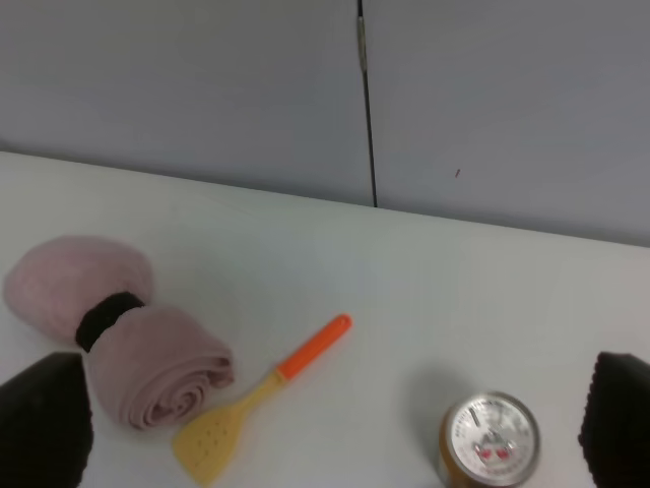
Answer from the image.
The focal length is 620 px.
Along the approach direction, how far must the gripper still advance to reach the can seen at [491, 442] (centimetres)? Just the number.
21.7
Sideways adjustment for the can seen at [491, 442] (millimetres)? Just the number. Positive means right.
109
